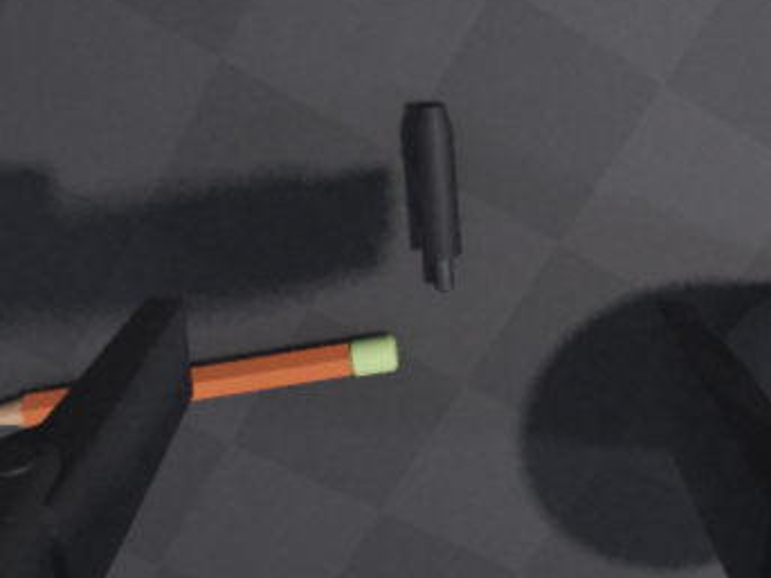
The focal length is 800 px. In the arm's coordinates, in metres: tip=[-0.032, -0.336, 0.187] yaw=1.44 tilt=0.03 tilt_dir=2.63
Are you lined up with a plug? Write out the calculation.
Plug: at (437, 190)
Going straight down, the gripper lands at: (419, 180)
Error right in the image ≈ 0.004 m
Error up in the image ≈ -0.002 m
Image right, in the arm's axes = (cos(yaw), sin(yaw)) = (cos(1.44), sin(1.44)) = (0.130, 0.991)
Image up, in the arm's axes = (-sin(yaw), cos(yaw)) = (-0.991, 0.130)
Move = error right · image right + error up · image up = 0.004 · (0.130, 0.991) + (-0.002) · (-0.991, 0.130) = (0.003, 0.004) m
Target = tip + move = (-0.032, -0.336) + (0.003, 0.004) = (-0.029, -0.332) m
Distance to move = √(0.003² + 0.004²) = 0.005 m
Lined up (within 0.02 m)? 0.005 < 0.02, so yes
